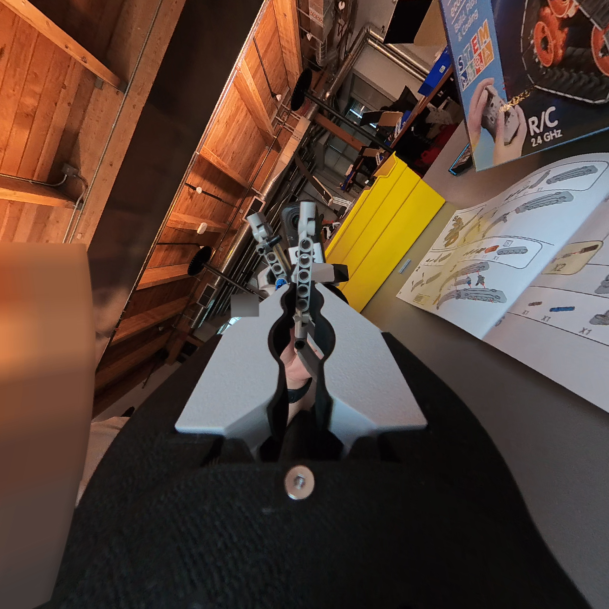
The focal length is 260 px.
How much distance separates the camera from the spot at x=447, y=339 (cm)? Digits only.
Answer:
19.4
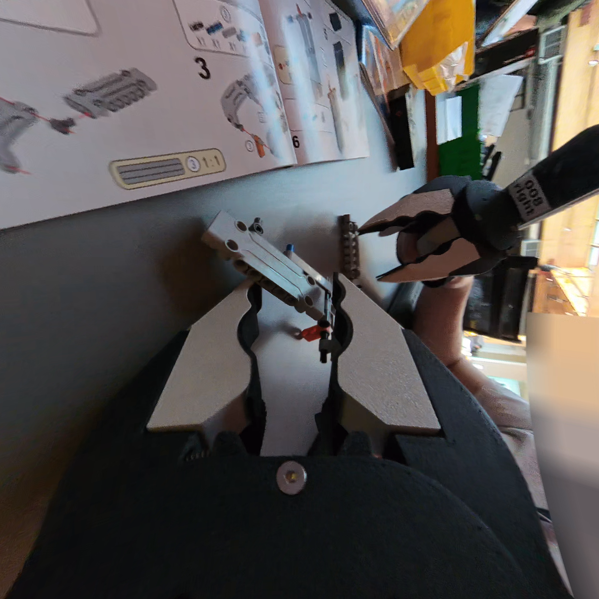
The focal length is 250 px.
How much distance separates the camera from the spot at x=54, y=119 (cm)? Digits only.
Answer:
7.7
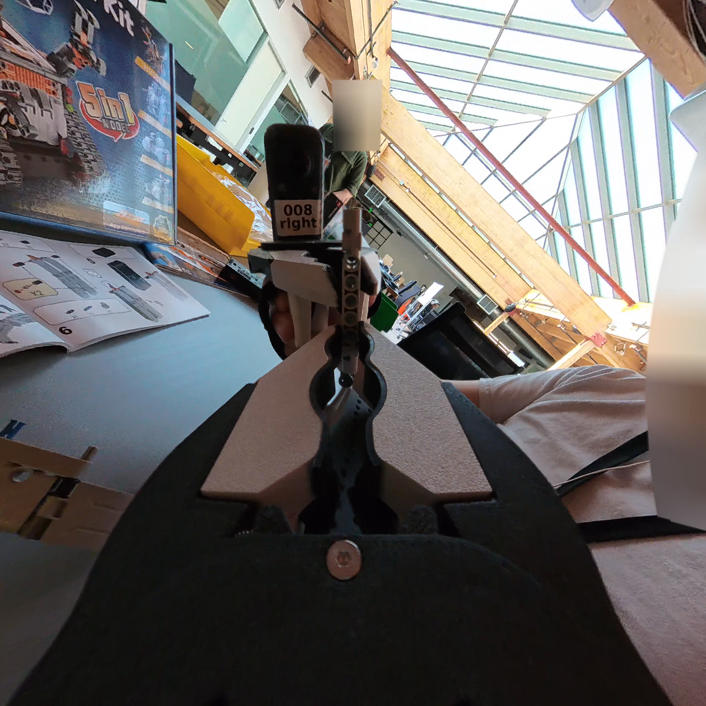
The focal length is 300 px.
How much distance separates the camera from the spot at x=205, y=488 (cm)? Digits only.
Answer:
6.5
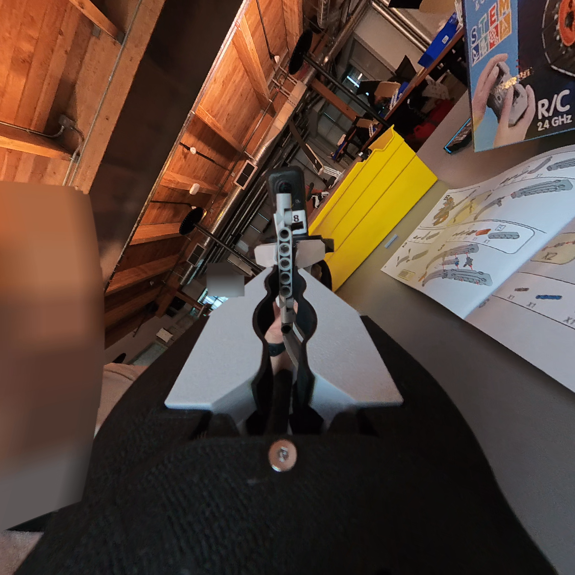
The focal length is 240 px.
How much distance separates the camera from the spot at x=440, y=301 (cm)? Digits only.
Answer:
17.2
